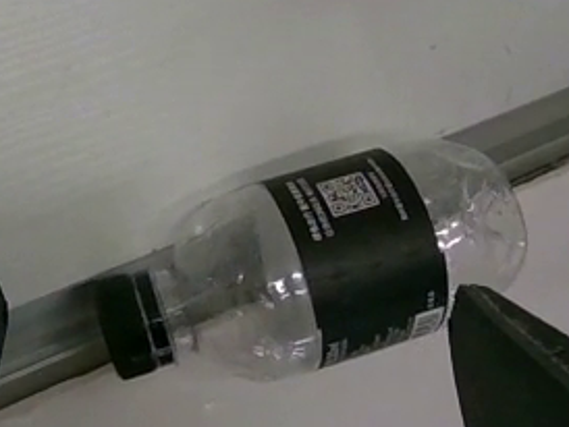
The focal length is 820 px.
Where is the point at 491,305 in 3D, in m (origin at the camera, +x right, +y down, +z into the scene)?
(0.033, 0.015, 0.131)

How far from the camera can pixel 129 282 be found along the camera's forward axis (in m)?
0.25

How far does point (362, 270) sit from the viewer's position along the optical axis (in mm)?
236

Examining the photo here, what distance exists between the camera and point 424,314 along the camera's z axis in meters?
0.25

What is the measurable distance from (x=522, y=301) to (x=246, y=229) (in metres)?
0.17

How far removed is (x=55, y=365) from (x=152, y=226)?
5.5 cm

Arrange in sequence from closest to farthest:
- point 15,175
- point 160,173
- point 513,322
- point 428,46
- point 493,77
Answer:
point 513,322 < point 15,175 < point 160,173 < point 428,46 < point 493,77

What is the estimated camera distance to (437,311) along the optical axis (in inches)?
9.82

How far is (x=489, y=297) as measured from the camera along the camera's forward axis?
5.33 inches

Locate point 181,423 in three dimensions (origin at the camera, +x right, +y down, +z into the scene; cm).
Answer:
(-3.5, 7.2, 27.8)

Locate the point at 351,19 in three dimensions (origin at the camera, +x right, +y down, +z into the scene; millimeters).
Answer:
(23, -66, 277)

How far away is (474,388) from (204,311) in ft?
0.40

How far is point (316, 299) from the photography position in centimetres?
23.4

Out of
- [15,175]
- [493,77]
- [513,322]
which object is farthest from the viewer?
[493,77]

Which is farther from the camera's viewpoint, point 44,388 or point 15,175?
point 44,388

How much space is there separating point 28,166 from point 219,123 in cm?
6.2

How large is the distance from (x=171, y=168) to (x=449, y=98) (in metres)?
0.12

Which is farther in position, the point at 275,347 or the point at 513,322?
the point at 275,347

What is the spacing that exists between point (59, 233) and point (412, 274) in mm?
106

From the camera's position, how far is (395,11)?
0.28 metres

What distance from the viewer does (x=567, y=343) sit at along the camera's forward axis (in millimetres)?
114

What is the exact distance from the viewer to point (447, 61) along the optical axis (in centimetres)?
30.4

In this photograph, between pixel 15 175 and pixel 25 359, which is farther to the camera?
pixel 25 359
